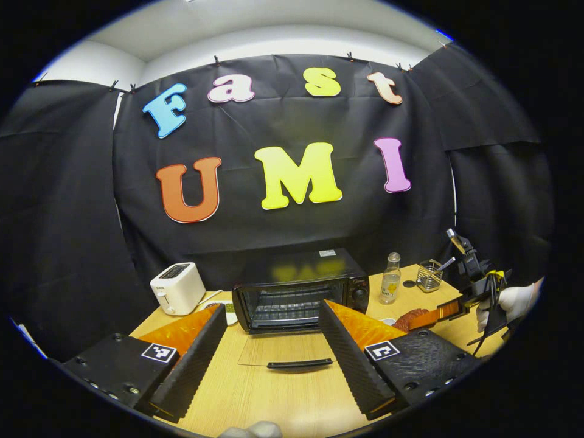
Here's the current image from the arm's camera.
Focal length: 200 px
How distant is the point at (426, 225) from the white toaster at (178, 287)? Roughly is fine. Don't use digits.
forty-two inches
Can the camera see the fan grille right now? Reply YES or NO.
NO
